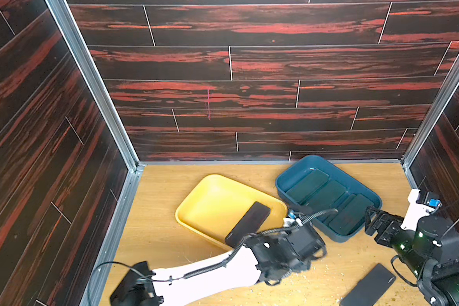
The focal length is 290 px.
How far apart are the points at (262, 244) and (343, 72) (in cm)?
69.4
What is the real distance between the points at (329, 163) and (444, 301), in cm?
71.7
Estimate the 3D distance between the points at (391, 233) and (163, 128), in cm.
86.9
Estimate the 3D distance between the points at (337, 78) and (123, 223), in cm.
90.9
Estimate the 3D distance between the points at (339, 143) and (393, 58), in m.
0.36
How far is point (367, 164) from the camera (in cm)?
121.9
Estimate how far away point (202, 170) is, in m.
1.21
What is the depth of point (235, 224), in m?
0.99
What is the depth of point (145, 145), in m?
1.20
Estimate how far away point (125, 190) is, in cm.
119.4
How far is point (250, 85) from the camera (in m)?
0.96
